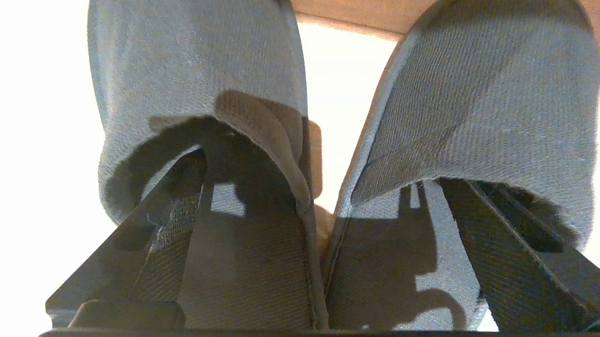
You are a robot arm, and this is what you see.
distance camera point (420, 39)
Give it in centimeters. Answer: The depth is 14.6cm.
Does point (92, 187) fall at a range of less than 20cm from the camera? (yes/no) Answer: Yes.
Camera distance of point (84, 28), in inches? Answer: Roughly 6.1in.
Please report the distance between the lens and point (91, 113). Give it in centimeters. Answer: Its depth is about 15.0cm.
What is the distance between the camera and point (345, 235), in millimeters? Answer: I'd estimate 145mm.
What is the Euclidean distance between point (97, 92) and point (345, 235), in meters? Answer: About 0.141m, straight-line.
